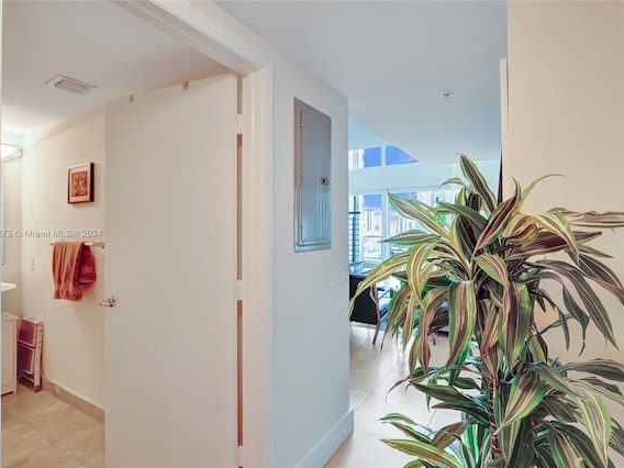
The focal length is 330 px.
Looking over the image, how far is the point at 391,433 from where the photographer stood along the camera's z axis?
7.43 ft

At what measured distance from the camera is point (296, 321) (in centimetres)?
174

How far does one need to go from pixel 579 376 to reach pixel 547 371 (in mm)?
510

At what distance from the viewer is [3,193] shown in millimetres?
2951

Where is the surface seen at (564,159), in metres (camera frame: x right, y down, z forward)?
(0.77, -0.23, 1.01)

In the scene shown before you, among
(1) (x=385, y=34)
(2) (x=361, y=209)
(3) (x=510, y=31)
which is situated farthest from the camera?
(2) (x=361, y=209)

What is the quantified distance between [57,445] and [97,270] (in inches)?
45.2

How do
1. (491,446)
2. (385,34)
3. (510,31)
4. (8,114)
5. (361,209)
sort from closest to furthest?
(491,446), (510,31), (385,34), (8,114), (361,209)

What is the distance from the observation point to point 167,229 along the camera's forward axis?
5.41ft

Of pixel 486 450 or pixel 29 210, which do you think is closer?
pixel 486 450

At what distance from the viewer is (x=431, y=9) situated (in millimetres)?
1289

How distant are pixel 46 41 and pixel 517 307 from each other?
6.92 ft

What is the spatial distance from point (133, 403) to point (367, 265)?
5367 millimetres

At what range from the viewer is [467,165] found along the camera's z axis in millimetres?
800

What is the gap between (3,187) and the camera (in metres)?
2.93

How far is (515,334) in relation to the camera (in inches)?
23.5

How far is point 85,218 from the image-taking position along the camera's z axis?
8.05ft

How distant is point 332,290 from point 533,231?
152 cm

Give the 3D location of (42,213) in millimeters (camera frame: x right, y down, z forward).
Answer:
(-2238, -169, 2744)

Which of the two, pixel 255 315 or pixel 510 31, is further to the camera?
pixel 255 315

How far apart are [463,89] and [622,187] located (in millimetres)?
1444

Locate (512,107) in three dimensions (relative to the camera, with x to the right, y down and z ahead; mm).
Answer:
(659, -417, 1081)

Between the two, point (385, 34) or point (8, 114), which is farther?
point (8, 114)
